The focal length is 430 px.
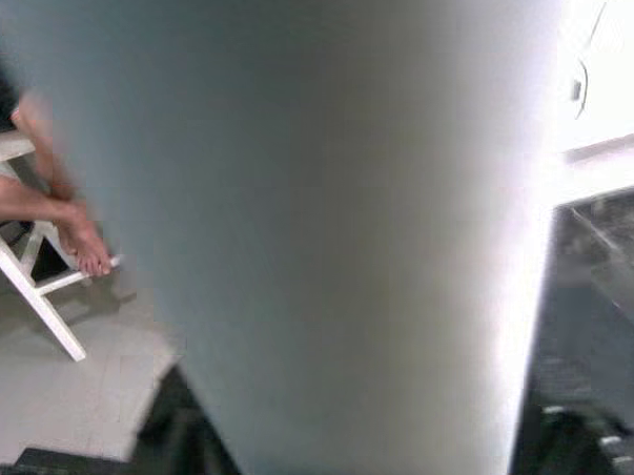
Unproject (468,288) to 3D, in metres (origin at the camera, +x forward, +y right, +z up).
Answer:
(0.048, 0.017, -0.006)

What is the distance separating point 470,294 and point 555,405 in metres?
0.028

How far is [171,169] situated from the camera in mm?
42

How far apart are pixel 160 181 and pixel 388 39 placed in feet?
0.084

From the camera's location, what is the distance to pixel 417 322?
0.159ft

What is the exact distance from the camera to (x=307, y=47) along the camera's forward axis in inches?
1.42

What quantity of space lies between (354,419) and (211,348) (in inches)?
0.86

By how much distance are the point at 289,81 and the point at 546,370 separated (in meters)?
0.061

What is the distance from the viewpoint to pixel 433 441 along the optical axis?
6.1 centimetres

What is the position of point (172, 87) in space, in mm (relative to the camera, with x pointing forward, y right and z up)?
(38, -13, 13)

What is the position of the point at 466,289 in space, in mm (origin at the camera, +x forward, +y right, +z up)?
(48, 17, -6)

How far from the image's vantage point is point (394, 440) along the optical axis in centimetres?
6.0

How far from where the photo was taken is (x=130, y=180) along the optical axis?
44mm

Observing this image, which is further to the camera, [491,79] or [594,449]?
[594,449]

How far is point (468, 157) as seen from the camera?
0.040m

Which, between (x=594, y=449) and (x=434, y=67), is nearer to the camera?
(x=434, y=67)

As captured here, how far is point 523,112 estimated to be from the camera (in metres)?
0.040

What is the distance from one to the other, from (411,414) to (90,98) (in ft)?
0.176

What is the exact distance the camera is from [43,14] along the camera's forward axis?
0.040 meters

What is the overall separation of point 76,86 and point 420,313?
42mm
